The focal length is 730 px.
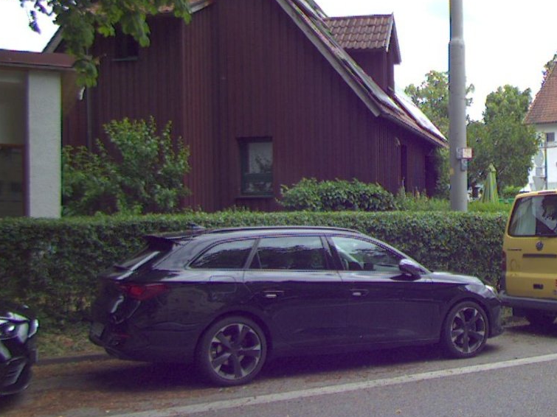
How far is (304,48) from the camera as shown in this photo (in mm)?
16984

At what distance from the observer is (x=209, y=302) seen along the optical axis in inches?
271

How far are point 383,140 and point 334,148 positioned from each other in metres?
1.51

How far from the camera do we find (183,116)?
1679cm

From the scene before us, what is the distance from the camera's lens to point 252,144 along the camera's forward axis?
69.4 feet

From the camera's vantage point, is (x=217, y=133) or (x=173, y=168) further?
(x=217, y=133)

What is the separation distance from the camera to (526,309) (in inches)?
405

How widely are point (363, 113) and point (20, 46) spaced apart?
6.91 m

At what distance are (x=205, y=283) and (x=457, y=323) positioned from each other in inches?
110

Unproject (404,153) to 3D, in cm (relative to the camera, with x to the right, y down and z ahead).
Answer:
(346, -147, 1981)

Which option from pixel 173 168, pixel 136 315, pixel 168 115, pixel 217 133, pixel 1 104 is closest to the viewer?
pixel 136 315

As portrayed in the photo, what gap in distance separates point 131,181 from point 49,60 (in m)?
2.78

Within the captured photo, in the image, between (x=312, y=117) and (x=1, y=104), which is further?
(x=312, y=117)

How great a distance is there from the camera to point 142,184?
1538 centimetres

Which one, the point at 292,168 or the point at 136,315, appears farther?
the point at 292,168

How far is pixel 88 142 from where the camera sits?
17517 millimetres

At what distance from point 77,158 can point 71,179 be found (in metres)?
1.76

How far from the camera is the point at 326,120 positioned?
16.8 metres

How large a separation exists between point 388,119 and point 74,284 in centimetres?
1021

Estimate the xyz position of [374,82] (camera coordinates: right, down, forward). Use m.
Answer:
(2.58, -3.26, 19.45)

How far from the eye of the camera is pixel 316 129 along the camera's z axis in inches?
665

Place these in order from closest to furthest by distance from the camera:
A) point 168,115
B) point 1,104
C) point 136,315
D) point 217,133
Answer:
point 136,315, point 1,104, point 168,115, point 217,133

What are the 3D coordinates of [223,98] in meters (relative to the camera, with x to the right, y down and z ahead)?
(-1.23, -2.51, 17.76)
